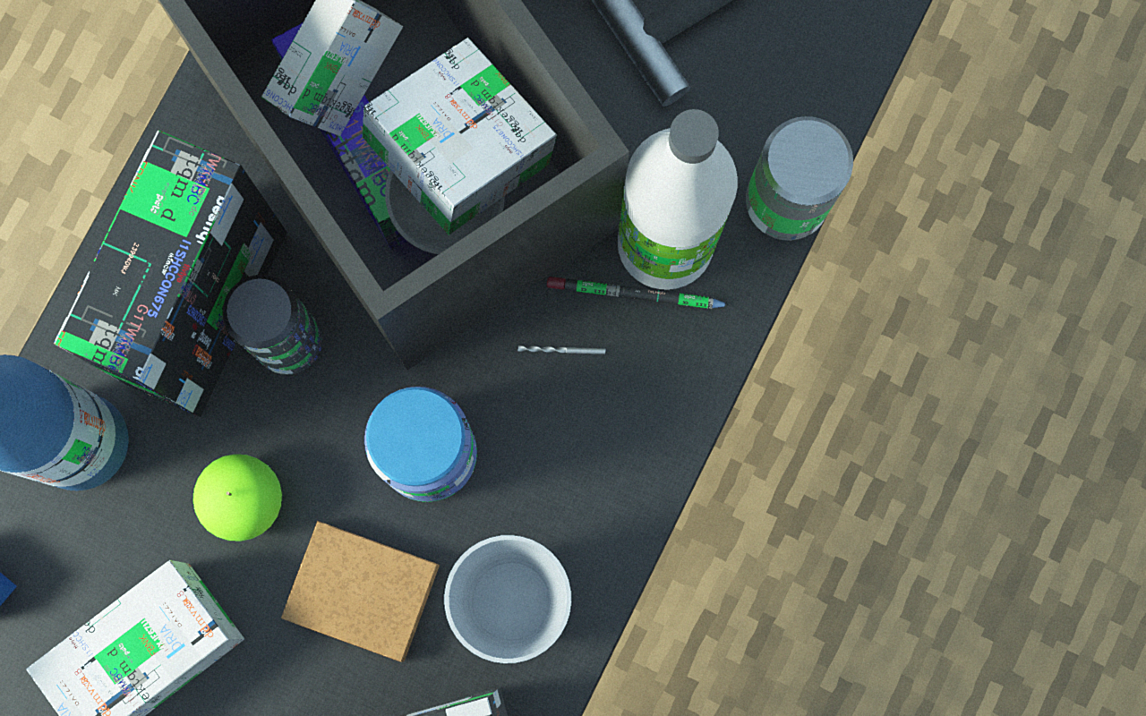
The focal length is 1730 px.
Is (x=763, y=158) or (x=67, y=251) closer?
(x=763, y=158)

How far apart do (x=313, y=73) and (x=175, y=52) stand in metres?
1.113

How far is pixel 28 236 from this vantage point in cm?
221.5

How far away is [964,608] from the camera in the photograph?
7.045 ft

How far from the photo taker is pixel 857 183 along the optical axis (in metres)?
2.232

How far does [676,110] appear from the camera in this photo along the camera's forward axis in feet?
4.530

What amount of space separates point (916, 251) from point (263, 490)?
1.175 metres

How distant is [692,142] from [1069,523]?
1273 millimetres

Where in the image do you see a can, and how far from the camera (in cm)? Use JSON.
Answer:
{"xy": [272, 324], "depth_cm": 121.6}

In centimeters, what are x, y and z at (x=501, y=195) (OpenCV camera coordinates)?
(-5.1, -11.6, 123.3)

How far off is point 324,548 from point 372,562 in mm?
37

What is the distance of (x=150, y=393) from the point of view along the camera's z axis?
1.289 m

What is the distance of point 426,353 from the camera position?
1.335 meters

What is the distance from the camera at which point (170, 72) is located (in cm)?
225.0

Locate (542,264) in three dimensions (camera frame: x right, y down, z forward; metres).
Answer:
(-0.023, -0.070, 1.303)

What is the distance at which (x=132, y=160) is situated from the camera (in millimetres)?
1372

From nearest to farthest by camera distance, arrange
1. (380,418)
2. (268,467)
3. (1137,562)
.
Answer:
(380,418) < (268,467) < (1137,562)
